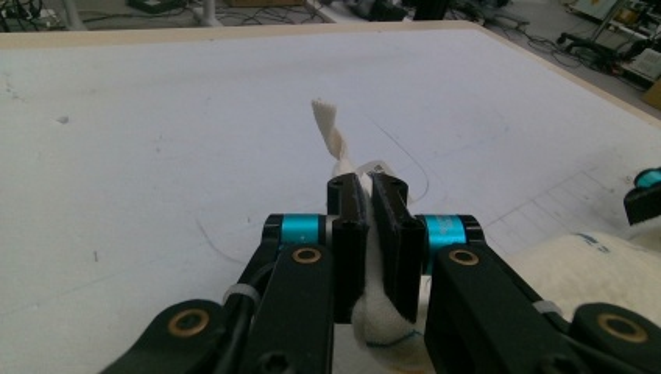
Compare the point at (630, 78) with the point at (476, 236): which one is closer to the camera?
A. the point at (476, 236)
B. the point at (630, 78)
A
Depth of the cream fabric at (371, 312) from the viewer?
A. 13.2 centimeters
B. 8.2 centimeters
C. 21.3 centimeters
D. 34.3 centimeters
B
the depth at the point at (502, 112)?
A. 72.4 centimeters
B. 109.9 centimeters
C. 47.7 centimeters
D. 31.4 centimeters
D
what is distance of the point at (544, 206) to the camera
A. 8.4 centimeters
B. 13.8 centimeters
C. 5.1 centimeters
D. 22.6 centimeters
D
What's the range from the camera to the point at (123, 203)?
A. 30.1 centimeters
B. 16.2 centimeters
B
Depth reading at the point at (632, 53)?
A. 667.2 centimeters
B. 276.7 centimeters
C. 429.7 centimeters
B
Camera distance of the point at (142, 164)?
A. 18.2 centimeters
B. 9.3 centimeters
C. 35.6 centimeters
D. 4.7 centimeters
A
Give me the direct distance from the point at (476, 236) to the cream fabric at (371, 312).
3.2 centimeters
